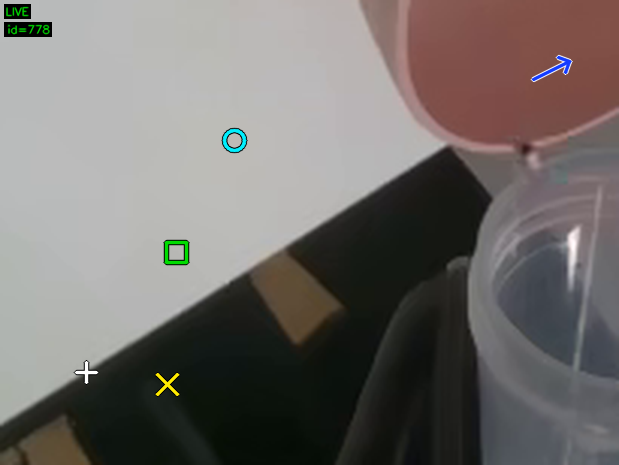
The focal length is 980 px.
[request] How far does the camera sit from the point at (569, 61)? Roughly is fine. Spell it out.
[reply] Two hundred ninety-seven millimetres.
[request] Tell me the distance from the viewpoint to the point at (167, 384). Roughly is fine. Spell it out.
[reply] Nine hundred forty millimetres.
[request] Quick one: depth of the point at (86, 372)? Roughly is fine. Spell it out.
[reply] Four hundred three millimetres.
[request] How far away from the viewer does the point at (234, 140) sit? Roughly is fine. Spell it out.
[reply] Three hundred forty-one millimetres.
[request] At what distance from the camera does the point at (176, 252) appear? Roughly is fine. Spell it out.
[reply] Three hundred seventy-four millimetres.
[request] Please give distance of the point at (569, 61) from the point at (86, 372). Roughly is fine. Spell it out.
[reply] Two hundred twenty-three millimetres.
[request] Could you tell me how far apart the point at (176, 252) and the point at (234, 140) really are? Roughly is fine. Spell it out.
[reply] Fifty-five millimetres.
